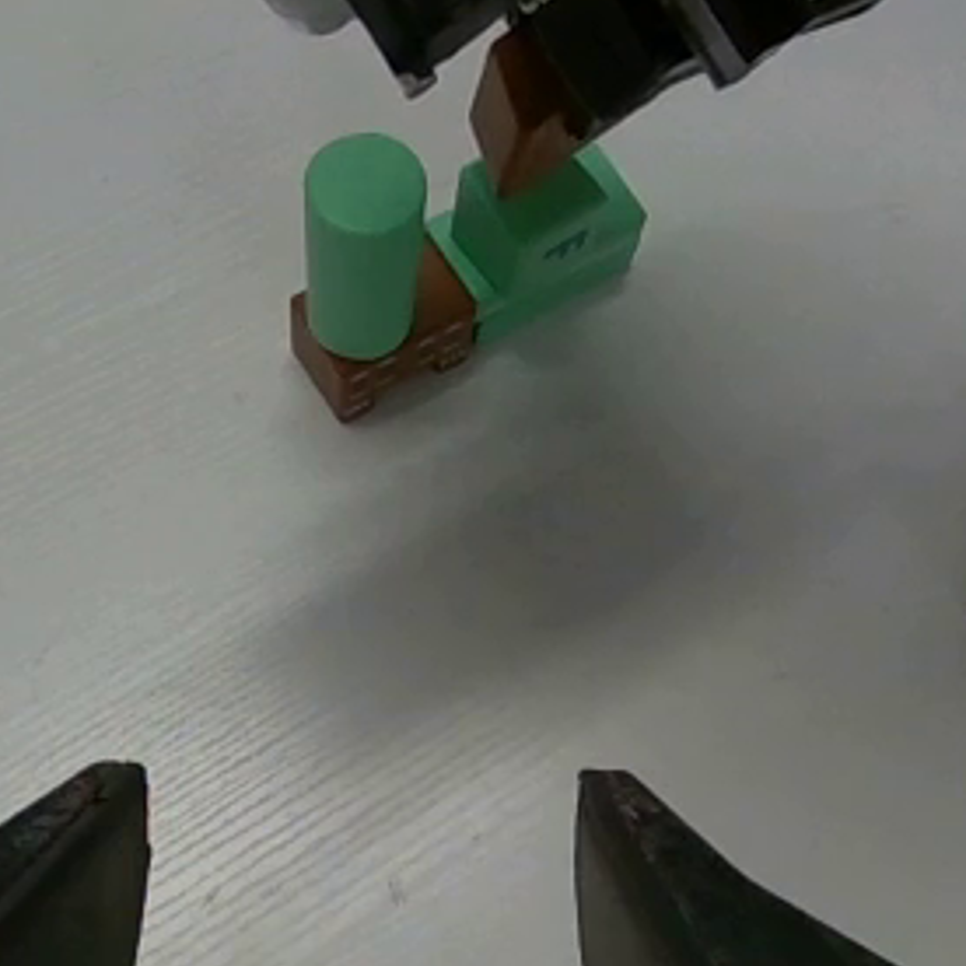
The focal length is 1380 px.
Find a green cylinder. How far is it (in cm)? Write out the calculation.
Position in the image: (365, 225)
Endpoints: (306, 246), (421, 246)
Apparent size = 421 − 306 = 115 px
Actual size ≈ 2.8 cm
Depth = focal length × actual size ÷ apparent size = 1380 × 2.8 ÷ 115 = 33.6 cm
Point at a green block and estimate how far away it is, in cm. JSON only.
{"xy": [554, 250], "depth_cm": 37.3}
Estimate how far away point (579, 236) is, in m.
0.376
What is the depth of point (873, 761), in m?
0.382
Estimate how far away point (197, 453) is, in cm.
39.9
